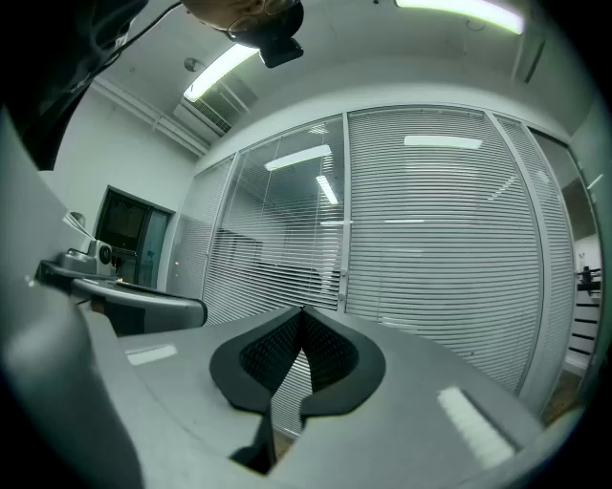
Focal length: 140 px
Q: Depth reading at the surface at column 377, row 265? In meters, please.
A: 0.591 m.
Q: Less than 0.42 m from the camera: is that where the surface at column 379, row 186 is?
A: No.
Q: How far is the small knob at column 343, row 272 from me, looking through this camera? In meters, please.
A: 0.612 m.
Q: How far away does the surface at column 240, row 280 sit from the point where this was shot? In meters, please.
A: 0.883 m.
